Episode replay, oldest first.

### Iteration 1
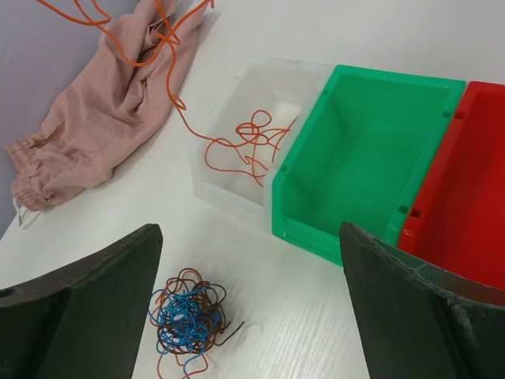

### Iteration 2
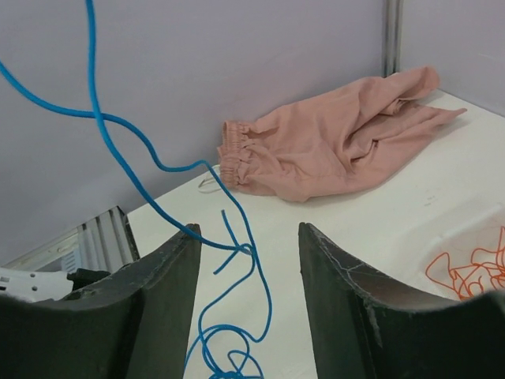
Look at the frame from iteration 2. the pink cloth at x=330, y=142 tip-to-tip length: 0.45 metres
